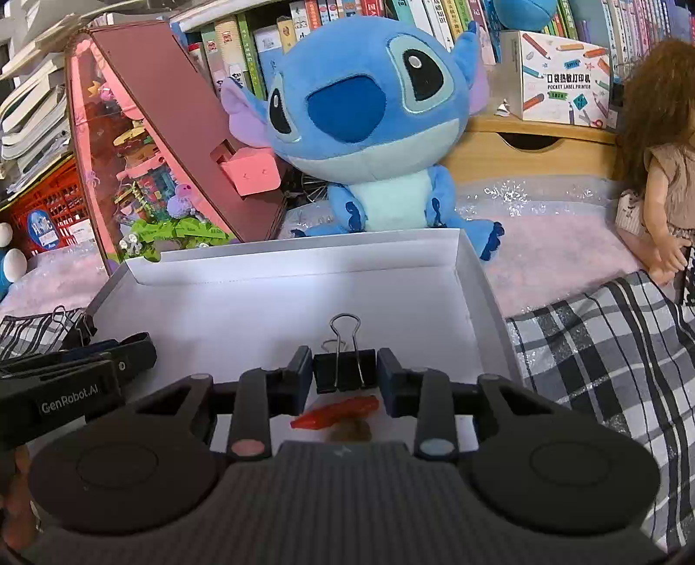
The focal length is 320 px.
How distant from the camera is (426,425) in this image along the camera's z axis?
6.4 centimetres

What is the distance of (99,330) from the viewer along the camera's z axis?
0.711 ft

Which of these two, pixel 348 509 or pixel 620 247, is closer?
pixel 348 509

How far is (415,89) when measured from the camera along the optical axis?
163mm

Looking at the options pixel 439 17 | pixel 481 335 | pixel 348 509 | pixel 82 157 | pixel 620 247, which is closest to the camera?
pixel 348 509

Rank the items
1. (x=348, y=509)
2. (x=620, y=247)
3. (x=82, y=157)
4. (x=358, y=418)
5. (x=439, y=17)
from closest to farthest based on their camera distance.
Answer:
(x=348, y=509), (x=358, y=418), (x=82, y=157), (x=620, y=247), (x=439, y=17)

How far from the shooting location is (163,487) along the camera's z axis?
4.0 centimetres

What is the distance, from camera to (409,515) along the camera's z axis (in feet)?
0.13

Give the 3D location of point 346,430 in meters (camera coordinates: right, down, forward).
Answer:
(0.002, 0.072, 0.140)

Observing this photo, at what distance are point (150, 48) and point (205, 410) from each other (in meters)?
0.28

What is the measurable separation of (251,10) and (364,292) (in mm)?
310

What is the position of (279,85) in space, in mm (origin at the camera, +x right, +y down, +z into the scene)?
(-43, -128, 187)

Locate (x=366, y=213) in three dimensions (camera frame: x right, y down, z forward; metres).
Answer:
(0.017, -0.046, 0.234)

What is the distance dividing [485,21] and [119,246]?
1.487 ft

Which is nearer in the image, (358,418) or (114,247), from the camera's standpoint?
(358,418)

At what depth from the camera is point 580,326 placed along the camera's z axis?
0.521ft

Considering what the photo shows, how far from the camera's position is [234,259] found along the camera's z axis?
24.2 centimetres

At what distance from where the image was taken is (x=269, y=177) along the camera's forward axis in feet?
0.81

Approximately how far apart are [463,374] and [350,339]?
70 millimetres

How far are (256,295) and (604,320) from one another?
0.791 ft

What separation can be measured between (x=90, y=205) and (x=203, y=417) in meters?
0.27

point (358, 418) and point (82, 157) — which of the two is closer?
point (358, 418)

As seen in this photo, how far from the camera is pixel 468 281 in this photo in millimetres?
201
